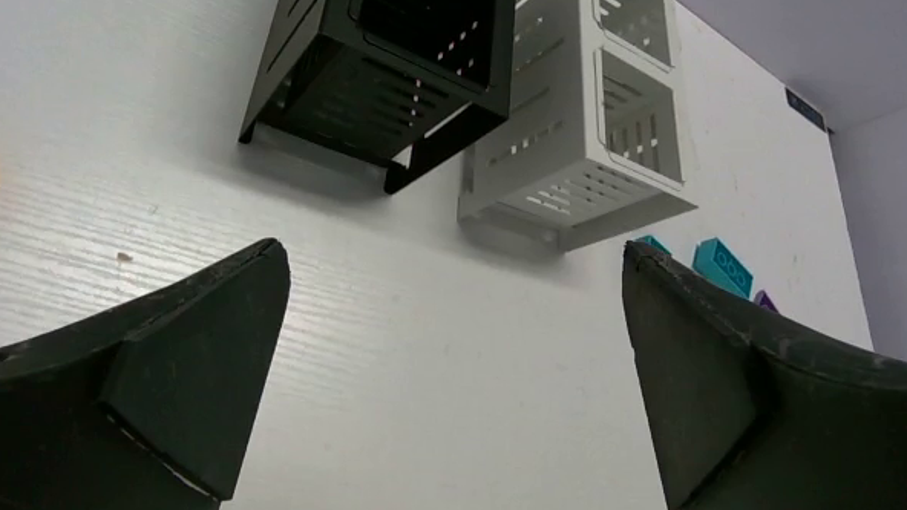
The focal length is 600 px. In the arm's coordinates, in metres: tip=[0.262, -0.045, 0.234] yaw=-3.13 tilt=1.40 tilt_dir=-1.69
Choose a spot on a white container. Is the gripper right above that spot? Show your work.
White container: at (589, 164)
Going straight down, the gripper lands at: (205, 373)
Error right in the picture: about 0.157 m
Error up in the picture: about 0.118 m
Picture right, in the arm's axes = (cos(yaw), sin(yaw)) = (cos(-3.13), sin(-3.13)) = (-1.000, -0.012)
Picture up, in the arm's axes = (-sin(yaw), cos(yaw)) = (0.012, -1.000)
Move = error right * picture right + error up * picture up = 0.157 * (-1.000, -0.012) + 0.118 * (0.012, -1.000) = (-0.156, -0.120) m
New position = tip + move = (0.262, -0.045) + (-0.156, -0.120) = (0.106, -0.165) m
Length of the move = sqrt((-0.156)^2 + (-0.120)^2) = 0.197 m
Lined up (within 0.02 m)? 0.197 >= 0.02, so no
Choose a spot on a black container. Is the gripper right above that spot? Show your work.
Black container: at (385, 62)
Going straight down, the gripper lands at: (205, 373)
Error right in the picture: about 0.021 m
Error up in the picture: about 0.128 m
Picture right, in the arm's axes = (cos(yaw), sin(yaw)) = (cos(-3.13), sin(-3.13)) = (-1.000, -0.012)
Picture up, in the arm's axes = (-sin(yaw), cos(yaw)) = (0.012, -1.000)
Move = error right * picture right + error up * picture up = 0.021 * (-1.000, -0.012) + 0.128 * (0.012, -1.000) = (-0.019, -0.128) m
New position = tip + move = (0.262, -0.045) + (-0.019, -0.128) = (0.243, -0.173) m
Length of the move = sqrt((-0.019)^2 + (-0.128)^2) = 0.129 m
Lined up (within 0.02 m)? 0.129 >= 0.02, so no
